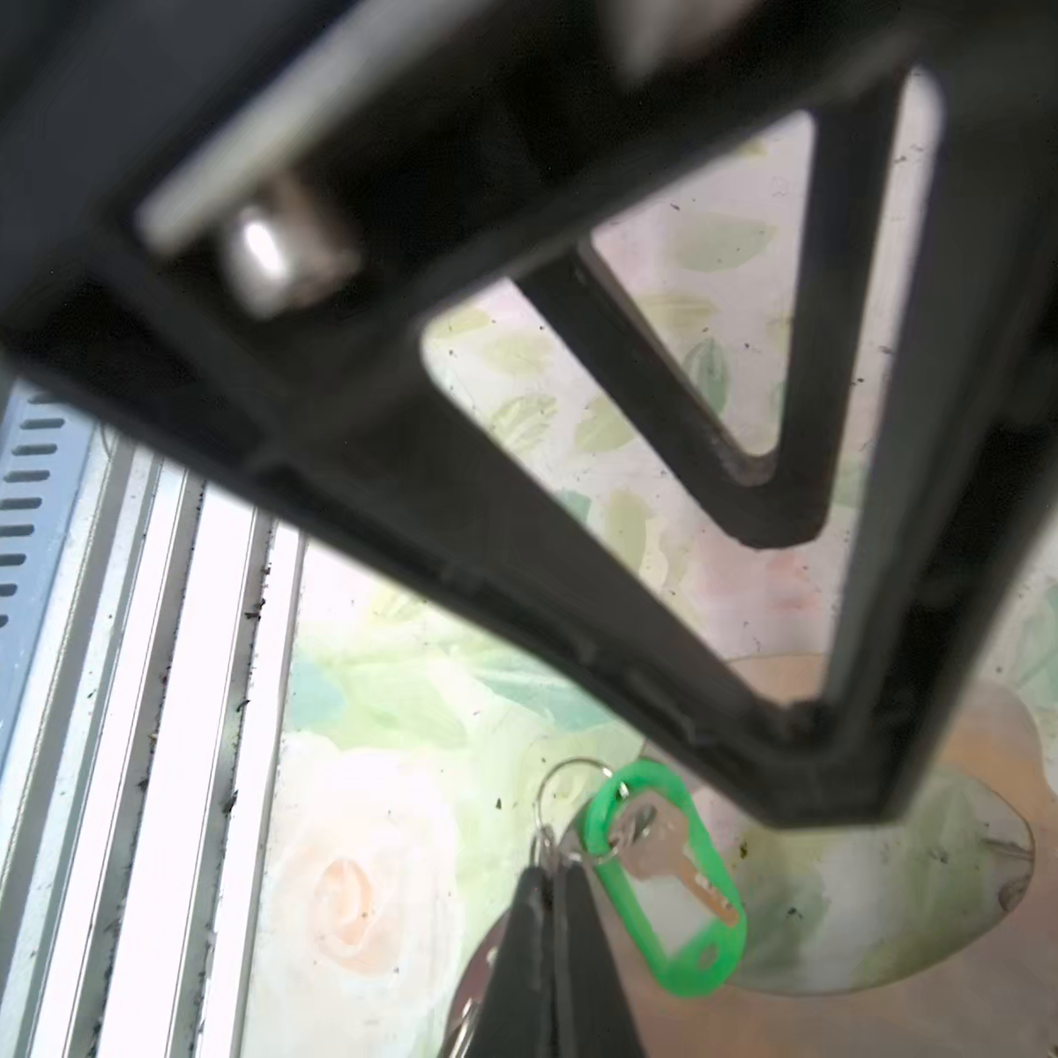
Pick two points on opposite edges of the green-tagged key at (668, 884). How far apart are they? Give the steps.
True size ~ 4.6 cm
Endpoints: (613, 775), (719, 984)
Apparent size = sqrt((719 - 613)**2 + (984 - 775)**2) = 234 px
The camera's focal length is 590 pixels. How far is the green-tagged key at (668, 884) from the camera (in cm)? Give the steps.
Depth = focal length * true size / apparent size = 590 * 4.6 / 234 = 11.6 cm
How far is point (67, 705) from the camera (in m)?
0.202
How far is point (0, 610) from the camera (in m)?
0.215
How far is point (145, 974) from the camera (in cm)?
17.6
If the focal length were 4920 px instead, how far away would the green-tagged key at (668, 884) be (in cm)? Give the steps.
Depth = focal length * true size / apparent size = 4920 * 4.6 / 234 = 96.7 cm
